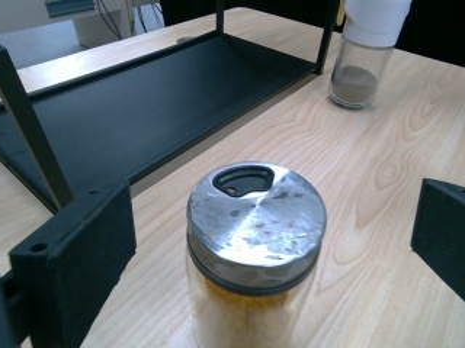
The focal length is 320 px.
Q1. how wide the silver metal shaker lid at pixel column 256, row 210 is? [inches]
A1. 2.1 inches

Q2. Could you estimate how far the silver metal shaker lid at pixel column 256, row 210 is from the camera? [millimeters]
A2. 131 millimeters

